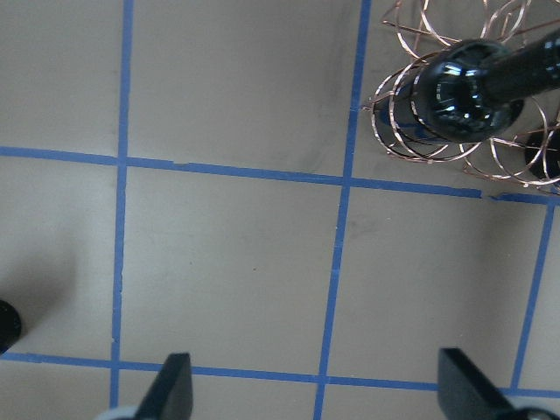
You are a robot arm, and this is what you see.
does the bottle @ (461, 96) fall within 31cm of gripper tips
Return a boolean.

true

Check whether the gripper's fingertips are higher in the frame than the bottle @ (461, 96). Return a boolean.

false

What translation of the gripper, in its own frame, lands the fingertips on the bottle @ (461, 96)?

right 10.7cm, up 12.3cm, forward 11.9cm

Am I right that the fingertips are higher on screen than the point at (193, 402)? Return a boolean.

true

